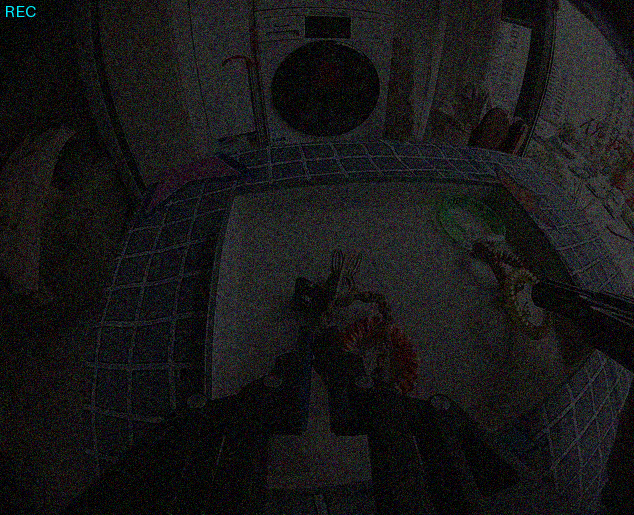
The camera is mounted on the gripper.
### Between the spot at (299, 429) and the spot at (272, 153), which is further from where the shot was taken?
the spot at (272, 153)

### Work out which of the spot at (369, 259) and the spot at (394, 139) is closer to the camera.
the spot at (369, 259)

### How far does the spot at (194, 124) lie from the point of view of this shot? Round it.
approx. 27 inches

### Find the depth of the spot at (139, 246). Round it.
approx. 8 inches

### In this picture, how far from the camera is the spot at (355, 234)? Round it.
approx. 8 inches

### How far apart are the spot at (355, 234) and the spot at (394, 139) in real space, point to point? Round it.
approx. 50 inches

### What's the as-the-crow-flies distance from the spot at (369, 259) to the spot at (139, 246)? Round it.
approx. 9 inches

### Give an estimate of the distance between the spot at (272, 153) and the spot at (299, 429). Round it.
approx. 12 inches

